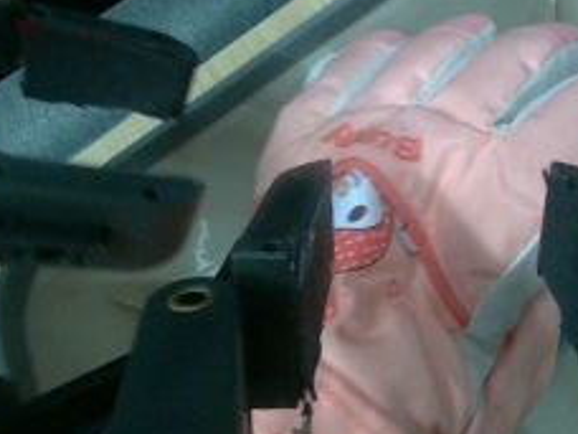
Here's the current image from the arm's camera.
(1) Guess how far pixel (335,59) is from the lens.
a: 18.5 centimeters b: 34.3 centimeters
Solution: a
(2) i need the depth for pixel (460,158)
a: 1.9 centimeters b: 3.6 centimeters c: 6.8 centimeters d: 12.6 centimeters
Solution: d
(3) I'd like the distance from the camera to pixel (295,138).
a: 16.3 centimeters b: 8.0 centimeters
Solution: a
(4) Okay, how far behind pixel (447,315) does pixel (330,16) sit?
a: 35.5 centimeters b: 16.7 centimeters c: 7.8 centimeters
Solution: c
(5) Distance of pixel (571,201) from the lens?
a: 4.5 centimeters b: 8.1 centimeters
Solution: b
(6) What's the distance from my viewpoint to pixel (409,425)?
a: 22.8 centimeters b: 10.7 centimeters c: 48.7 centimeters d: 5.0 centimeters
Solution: b
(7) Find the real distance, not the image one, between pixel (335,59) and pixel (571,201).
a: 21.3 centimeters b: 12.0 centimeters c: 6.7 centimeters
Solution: b
